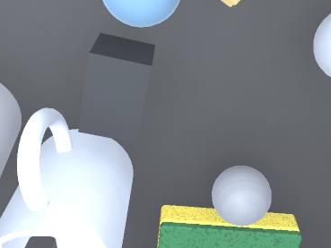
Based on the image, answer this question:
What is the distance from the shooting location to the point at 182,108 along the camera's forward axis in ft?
0.917

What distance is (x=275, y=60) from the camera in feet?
0.860

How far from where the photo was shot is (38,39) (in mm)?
261

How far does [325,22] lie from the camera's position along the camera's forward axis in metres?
0.228

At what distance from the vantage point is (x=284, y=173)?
0.990 feet

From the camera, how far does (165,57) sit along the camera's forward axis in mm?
264

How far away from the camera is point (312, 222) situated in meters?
0.322

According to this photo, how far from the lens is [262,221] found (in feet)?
1.006

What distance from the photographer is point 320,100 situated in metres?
0.274
